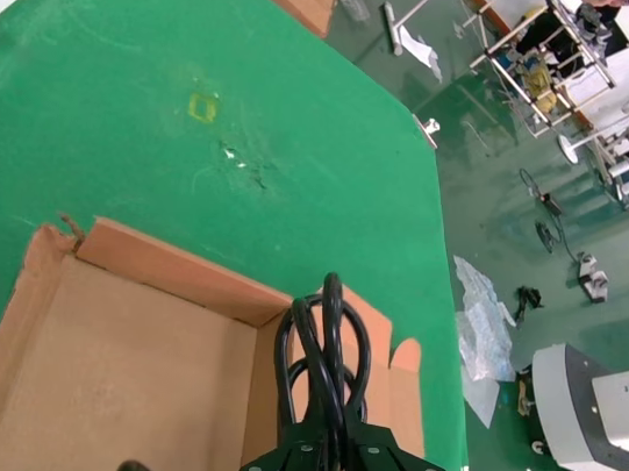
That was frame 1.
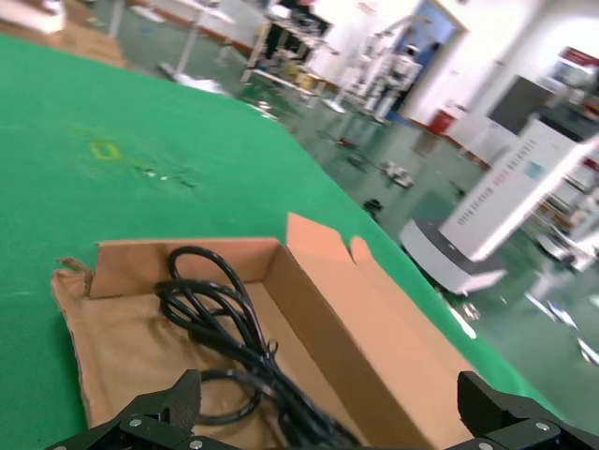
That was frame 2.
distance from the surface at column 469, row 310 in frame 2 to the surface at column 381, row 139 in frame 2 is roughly 3.3m
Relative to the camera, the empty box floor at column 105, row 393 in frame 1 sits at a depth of 0.3m.
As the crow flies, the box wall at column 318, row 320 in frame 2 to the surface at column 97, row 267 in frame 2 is 0.2m.
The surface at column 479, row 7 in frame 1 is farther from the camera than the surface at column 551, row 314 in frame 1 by 2.1m.
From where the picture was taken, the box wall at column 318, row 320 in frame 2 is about 0.3m away.
